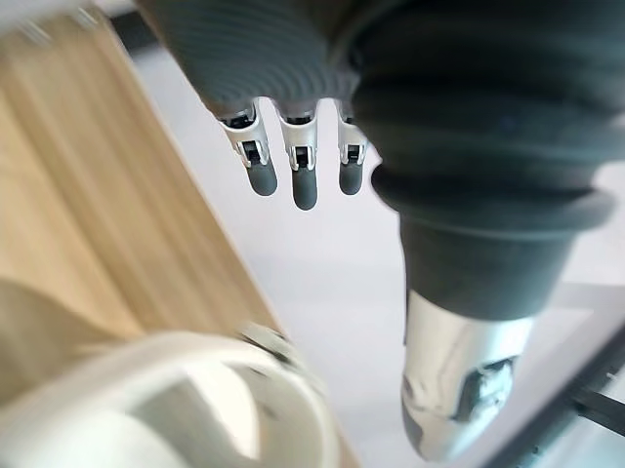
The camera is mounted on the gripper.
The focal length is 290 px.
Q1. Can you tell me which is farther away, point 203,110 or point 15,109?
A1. point 203,110

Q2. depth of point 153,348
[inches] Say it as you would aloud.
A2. five inches

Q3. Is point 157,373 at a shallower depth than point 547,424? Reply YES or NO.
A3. YES

